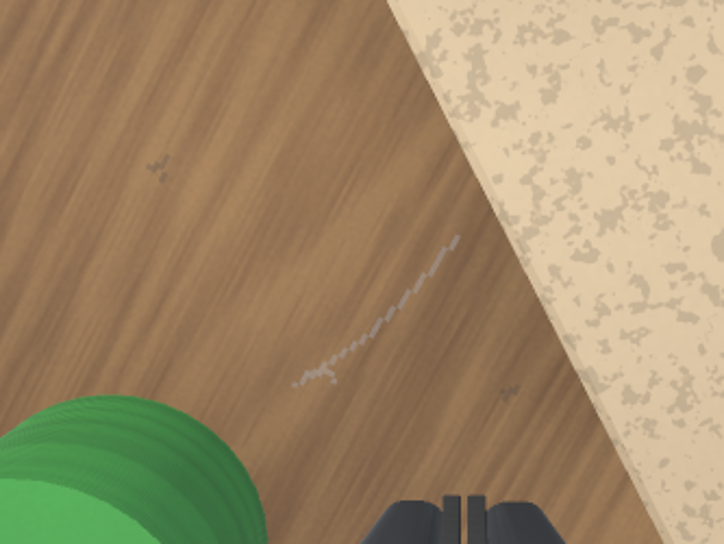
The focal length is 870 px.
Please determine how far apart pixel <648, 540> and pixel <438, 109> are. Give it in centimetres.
Straight line: 6.6cm.

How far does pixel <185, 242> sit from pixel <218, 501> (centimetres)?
I'd say 3.3cm.

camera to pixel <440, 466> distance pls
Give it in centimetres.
Approximately 12.2cm.

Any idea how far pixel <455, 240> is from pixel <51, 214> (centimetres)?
Close to 5.3cm.

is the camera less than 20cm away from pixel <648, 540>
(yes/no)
yes

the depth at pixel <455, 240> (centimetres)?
Its depth is about 11.5cm.

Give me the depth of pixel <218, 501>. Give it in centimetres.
11.4cm.

